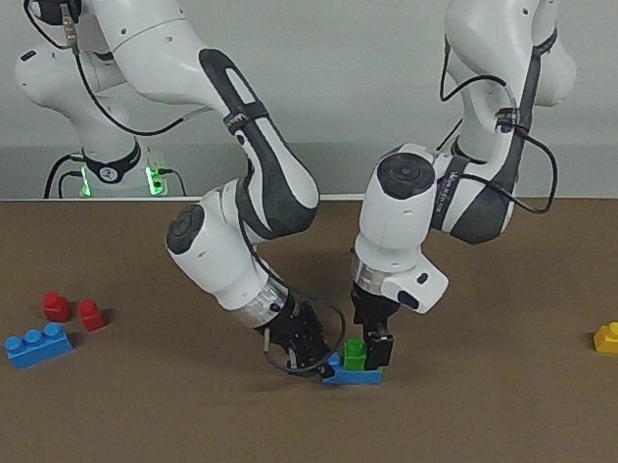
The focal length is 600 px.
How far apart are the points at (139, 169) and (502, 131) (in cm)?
83.6
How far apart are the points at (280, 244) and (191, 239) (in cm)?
43.8
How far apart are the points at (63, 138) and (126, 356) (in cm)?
111.8
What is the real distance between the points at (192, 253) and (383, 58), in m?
1.185
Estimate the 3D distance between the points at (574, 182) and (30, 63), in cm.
176.0
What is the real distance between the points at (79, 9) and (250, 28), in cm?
89.6
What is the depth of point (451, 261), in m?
1.160
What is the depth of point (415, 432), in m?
0.947
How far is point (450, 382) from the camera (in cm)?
100.1
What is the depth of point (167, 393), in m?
0.978
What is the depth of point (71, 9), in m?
0.785
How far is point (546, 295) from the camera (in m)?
1.104
